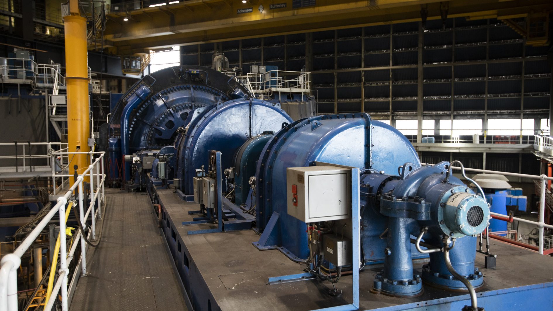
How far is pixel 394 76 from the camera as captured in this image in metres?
24.6

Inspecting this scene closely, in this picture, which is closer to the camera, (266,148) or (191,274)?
(191,274)

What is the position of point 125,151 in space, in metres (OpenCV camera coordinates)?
(-3.96, -0.11, 10.77)

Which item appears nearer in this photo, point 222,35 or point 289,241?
point 289,241

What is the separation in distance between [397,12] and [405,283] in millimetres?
13295

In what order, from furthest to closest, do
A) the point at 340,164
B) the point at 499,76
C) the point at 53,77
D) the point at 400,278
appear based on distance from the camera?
the point at 499,76, the point at 53,77, the point at 340,164, the point at 400,278

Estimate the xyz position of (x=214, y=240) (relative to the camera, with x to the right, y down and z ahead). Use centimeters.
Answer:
(-68, 93, 452)

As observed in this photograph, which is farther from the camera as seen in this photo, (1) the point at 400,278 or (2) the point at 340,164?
(2) the point at 340,164

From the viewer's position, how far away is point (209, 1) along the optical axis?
15924 millimetres

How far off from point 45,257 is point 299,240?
7.52 meters

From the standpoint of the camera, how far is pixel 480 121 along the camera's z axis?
23233 millimetres

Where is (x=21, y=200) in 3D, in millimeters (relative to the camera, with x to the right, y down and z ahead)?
(-7286, 1300, 11741)

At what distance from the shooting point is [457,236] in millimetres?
2854

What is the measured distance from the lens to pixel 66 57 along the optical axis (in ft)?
33.9

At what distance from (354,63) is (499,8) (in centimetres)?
1180

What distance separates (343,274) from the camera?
340cm

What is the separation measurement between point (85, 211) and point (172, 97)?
3.42 m

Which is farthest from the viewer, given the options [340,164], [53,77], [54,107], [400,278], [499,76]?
[499,76]

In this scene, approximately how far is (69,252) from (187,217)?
2.08 meters

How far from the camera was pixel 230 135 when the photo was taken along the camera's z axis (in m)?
7.03

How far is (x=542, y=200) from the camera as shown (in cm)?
422

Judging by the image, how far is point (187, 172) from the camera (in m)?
7.12

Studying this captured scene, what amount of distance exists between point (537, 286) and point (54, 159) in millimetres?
9368
